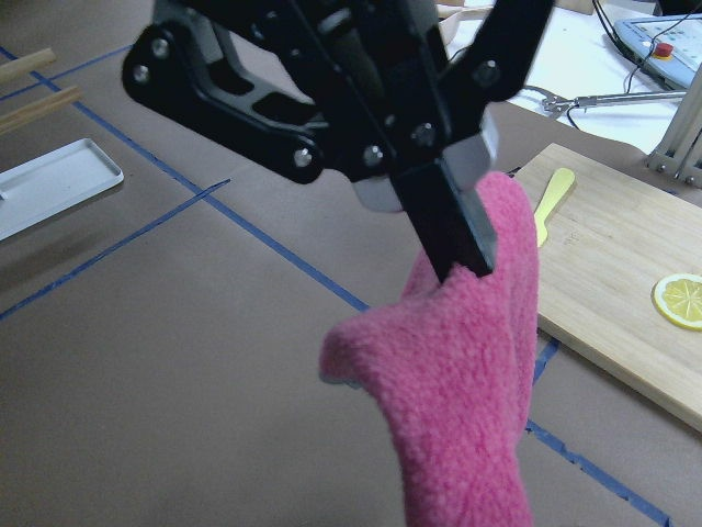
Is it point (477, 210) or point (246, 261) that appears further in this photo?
point (246, 261)

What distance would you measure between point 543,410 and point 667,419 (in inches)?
3.74

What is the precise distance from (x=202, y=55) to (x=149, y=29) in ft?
0.049

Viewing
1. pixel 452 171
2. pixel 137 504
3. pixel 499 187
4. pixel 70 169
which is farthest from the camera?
pixel 70 169

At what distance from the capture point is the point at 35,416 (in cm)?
40.7

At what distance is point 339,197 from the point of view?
1.907 ft

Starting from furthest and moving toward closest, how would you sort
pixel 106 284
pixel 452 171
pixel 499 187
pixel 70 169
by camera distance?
pixel 70 169 > pixel 106 284 > pixel 499 187 > pixel 452 171

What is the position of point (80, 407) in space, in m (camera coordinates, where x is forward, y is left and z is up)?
(0.411, 0.221, -0.119)

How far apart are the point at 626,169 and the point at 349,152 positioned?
0.564 metres

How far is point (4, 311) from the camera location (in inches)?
18.88

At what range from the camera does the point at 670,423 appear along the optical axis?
0.393m

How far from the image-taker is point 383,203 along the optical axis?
0.513 feet

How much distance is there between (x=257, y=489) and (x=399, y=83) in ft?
1.065

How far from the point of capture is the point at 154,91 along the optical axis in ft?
0.481

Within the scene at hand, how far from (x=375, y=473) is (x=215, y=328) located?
0.631ft

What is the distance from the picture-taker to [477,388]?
0.541ft

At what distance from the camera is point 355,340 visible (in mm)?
171

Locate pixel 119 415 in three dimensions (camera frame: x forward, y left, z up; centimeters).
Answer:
(40.6, 18.7, -12.3)

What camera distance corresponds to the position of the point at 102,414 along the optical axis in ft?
1.336

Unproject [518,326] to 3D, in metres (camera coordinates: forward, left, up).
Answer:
(0.203, -0.066, -0.026)

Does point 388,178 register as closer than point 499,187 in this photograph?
Yes

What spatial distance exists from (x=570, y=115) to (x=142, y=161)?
0.685 meters

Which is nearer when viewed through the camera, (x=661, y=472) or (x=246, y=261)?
(x=661, y=472)
